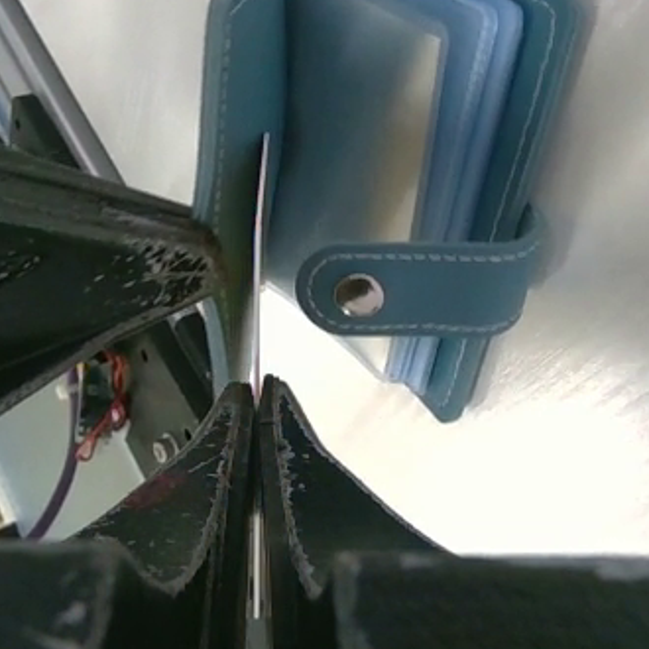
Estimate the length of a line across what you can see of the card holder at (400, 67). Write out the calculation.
Physical span ≈ 6.5 cm
Edge pixels: (202, 136), (527, 196)
Span in pixels = √((527 - 202)² + (196 - 136)²) = 330 px
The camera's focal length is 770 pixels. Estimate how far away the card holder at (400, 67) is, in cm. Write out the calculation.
Distance from the camera = focal length × physical span / span in pixels = 770 × 6.5 / 330 = 15.2 cm
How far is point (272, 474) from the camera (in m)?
0.10
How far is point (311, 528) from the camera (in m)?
0.08
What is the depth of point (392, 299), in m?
0.14
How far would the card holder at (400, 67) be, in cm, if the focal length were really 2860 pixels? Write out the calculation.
Distance from the camera = focal length × physical span / span in pixels = 2860 × 6.5 / 330 = 56.3 cm
